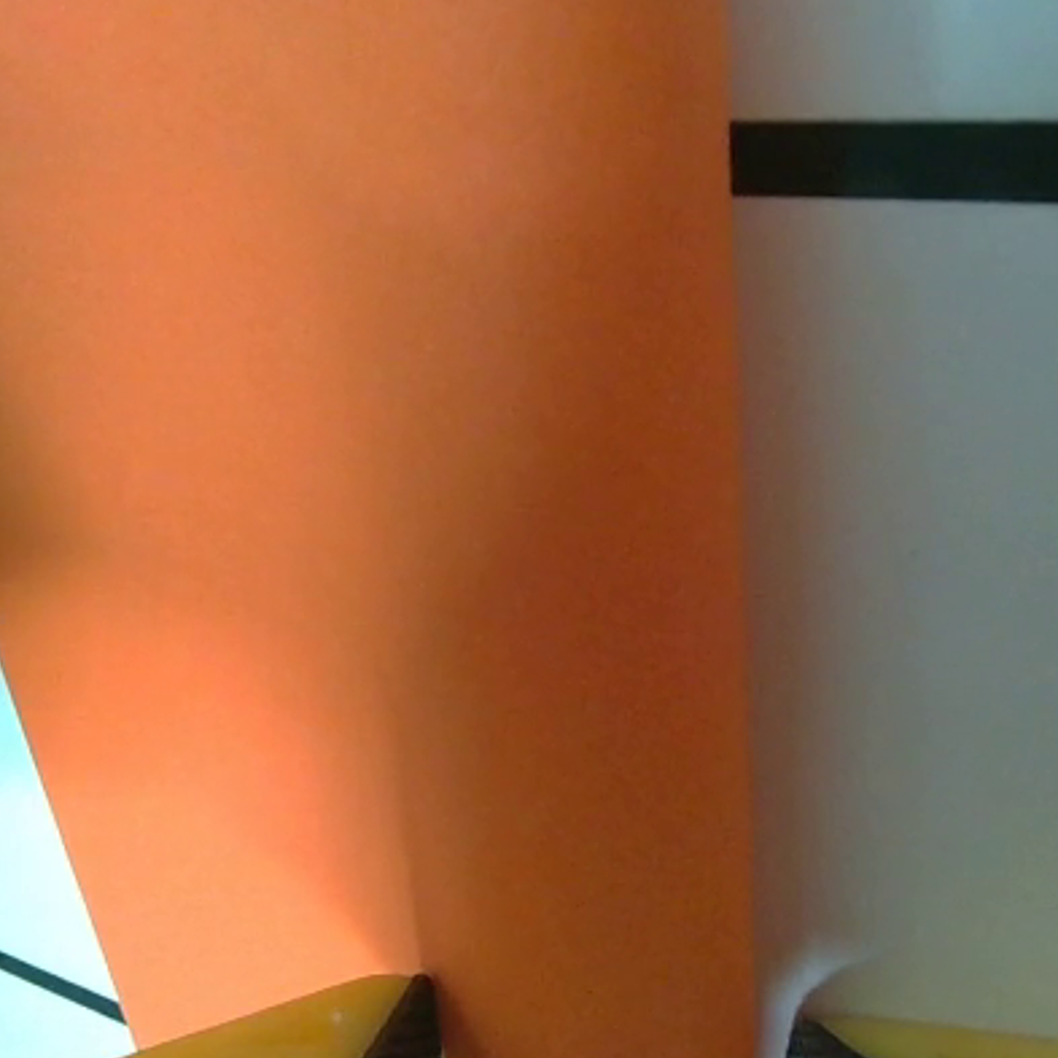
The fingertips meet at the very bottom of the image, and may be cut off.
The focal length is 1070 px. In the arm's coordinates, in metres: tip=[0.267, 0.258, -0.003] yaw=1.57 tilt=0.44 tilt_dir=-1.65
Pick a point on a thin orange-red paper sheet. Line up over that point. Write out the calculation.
Thin orange-red paper sheet: at (305, 297)
Where the gripper would land: (647, 1023)
Offset right in the image ≈ -0.021 m
Offset up in the image ≈ 0.062 m
Image right, in the arm's axes = (cos(yaw), sin(yaw)) = (cos(1.57), sin(1.57)) = (0.001, 1.000)
Image up, in the arm's axes = (-sin(yaw), cos(yaw)) = (-1.000, 0.001)
Move = offset right × image right + offset up × image up = -0.021 × (0.001, 1.000) + 0.062 × (-1.000, 0.001) = (-0.062, -0.021) m
Target = tip + move = (0.267, 0.258) + (-0.062, -0.021) = (0.205, 0.237) m
Distance to move = √((-0.062)² + (-0.021)²) = 0.065 m
Already lined up (within 0.02 m)? 0.065 ≥ 0.02, so no
